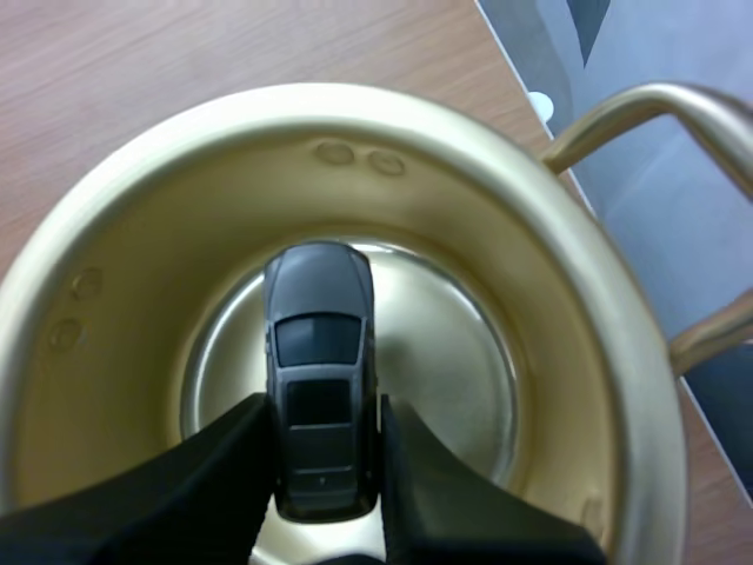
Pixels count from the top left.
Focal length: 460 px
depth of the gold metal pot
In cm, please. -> I'd estimate 14.2cm.
